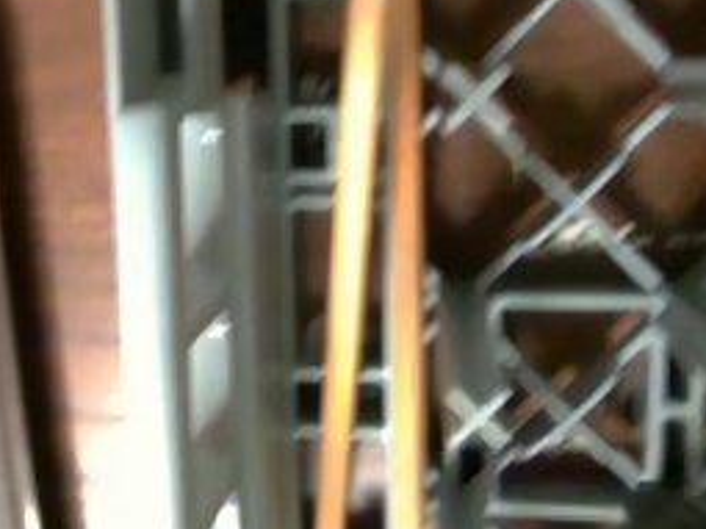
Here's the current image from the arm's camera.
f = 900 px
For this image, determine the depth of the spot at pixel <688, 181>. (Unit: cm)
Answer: 23.0 centimetres
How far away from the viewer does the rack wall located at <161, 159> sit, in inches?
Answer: 5.8 inches
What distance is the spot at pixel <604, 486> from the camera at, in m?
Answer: 0.241 metres
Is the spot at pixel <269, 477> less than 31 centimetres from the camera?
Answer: Yep
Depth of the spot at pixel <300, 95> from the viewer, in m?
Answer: 0.229 metres
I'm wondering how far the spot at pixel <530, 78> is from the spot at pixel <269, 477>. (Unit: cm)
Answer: 11.8 centimetres
